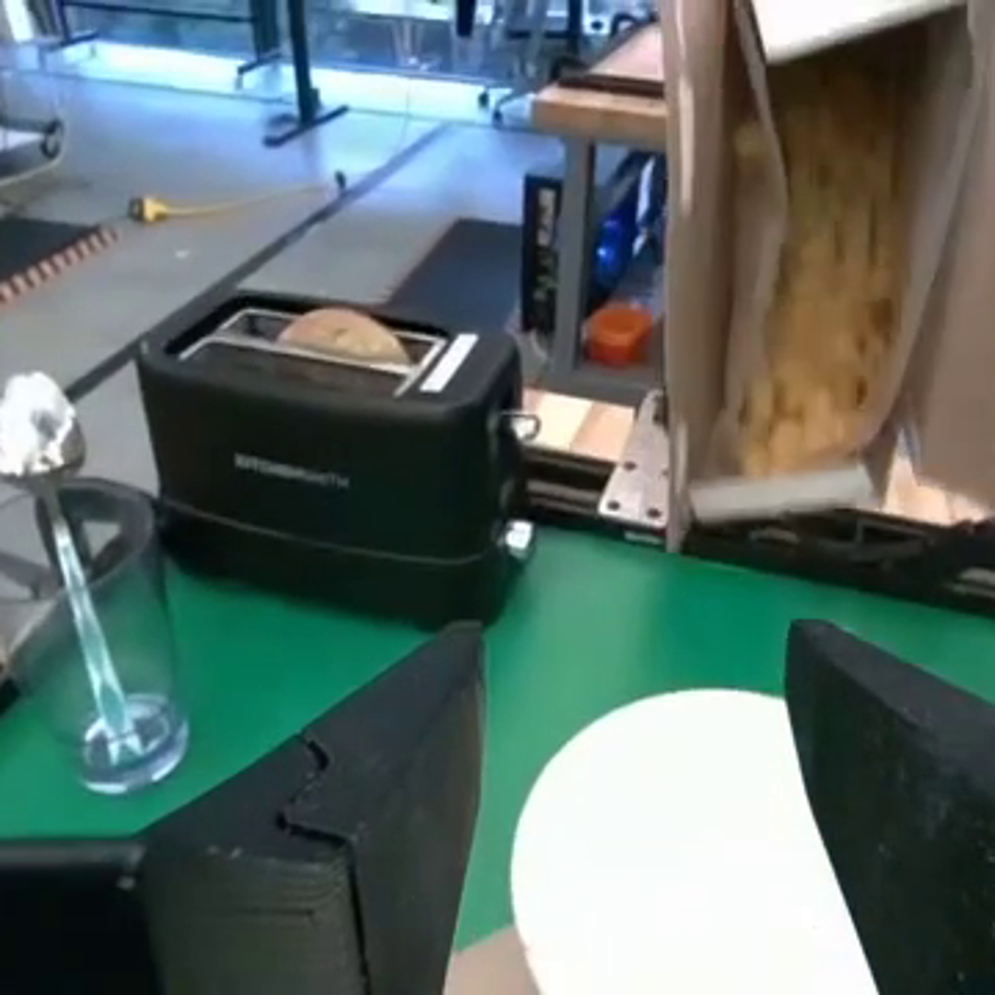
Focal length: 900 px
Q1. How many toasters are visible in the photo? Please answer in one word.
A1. One

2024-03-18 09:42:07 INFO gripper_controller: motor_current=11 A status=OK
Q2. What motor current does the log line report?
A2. The log line reports a motor current of 11 A.

Q3. How far past the fingertips, in the pointing direction, is the spot near (51, 526)? Give it in millimetres. A rough figure will do.
A3. Close to 301 millimeters.

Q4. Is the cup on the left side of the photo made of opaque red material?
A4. No, it is transparent.

Q5. Need the left-right offset of the spot near (51, 526) wrt the fingertips. Give it in millimetres. A rough figure will do.
A5. Roughly 254 millimeters left.

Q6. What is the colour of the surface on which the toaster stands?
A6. The toaster stands on a green surface.

